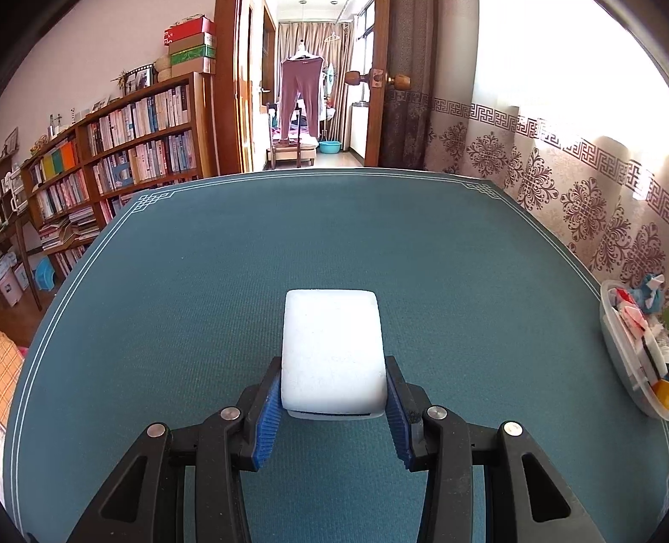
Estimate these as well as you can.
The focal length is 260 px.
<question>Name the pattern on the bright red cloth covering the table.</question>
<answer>The table covering is teal, not red.</answer>
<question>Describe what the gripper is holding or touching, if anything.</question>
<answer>The gripper has a white rounded block between its fingers.</answer>
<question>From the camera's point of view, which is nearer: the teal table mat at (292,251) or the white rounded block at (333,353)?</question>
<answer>the white rounded block</answer>
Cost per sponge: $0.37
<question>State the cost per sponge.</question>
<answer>$0.37 per sponge</answer>
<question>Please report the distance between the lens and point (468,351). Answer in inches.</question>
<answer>6.9 inches</answer>
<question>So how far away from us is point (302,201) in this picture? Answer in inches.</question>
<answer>13.8 inches</answer>
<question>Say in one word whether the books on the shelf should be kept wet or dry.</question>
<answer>Dry</answer>
